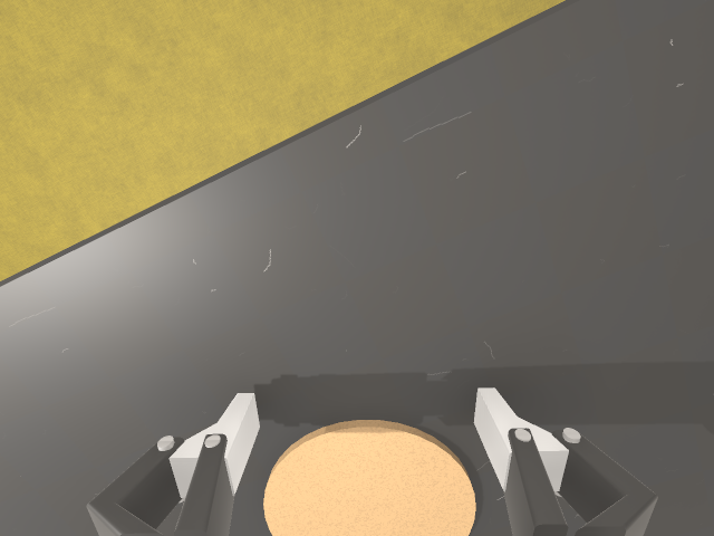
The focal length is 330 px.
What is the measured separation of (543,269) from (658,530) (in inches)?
5.75

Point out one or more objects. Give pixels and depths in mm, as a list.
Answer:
- coaster (368,485): 142 mm

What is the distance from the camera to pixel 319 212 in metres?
0.11

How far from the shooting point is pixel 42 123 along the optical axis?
0.76m

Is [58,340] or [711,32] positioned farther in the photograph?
[58,340]

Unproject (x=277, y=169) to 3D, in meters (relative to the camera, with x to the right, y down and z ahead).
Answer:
(-0.026, -0.032, 0.108)

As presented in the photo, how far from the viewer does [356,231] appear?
0.11 metres

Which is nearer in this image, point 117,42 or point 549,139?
point 549,139

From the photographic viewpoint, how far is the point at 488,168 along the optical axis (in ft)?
0.35

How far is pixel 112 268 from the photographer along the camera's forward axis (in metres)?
0.12

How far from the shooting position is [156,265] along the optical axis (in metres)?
0.12

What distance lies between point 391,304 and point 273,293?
0.04 metres

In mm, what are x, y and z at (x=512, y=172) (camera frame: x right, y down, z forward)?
(51, -31, 107)

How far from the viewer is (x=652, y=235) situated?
4.39 inches

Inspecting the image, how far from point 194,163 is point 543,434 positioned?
34.02 inches

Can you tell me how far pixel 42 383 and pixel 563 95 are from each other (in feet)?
0.72

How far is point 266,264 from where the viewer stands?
11.8 centimetres

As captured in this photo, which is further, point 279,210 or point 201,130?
point 201,130
